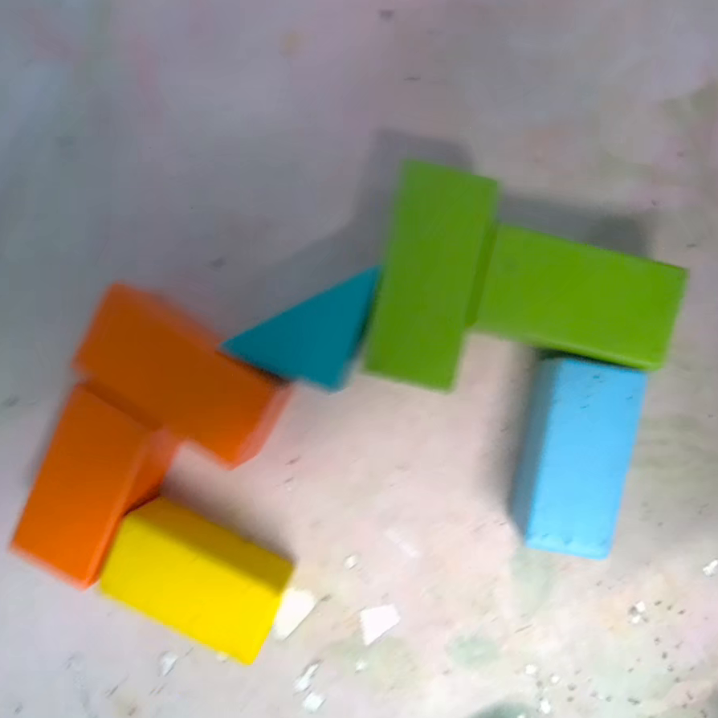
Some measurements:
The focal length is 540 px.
Operator: How much length does the yellow brick have?
Robot: 5.7 cm
Operator: How far from the camera would you say the light-blue block near (x=589, y=397) is?
Robot: 16.7 cm
